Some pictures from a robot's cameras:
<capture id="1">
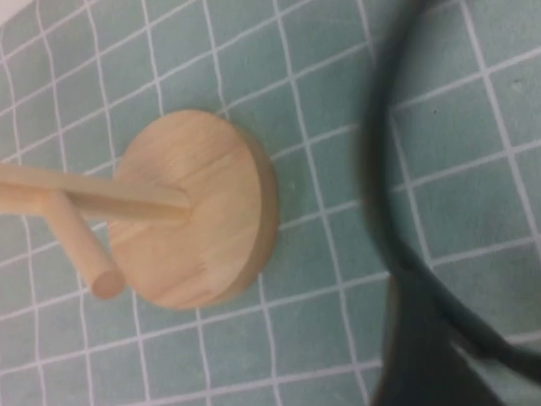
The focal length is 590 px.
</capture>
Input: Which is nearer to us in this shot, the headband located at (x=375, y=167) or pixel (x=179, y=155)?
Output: The headband located at (x=375, y=167)
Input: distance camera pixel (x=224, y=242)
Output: 33.3 cm
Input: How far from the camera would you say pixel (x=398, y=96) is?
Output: 30.9 cm
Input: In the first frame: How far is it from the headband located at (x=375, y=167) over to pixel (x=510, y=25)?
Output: 9.3 cm
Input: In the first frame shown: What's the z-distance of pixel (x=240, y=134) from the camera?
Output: 34.0 cm
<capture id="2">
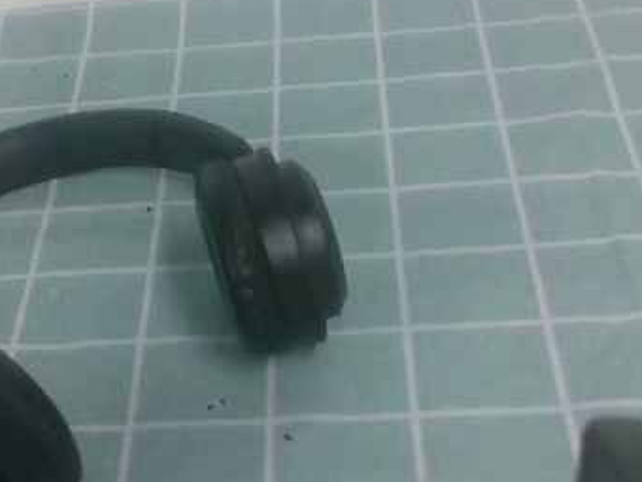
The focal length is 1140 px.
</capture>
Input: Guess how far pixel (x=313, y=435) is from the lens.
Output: 37.8 cm
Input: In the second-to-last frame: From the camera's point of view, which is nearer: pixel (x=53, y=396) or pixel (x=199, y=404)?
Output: Pixel (x=199, y=404)
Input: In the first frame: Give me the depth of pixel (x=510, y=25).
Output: 28.3 cm
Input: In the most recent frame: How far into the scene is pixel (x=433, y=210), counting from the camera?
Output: 46.4 cm
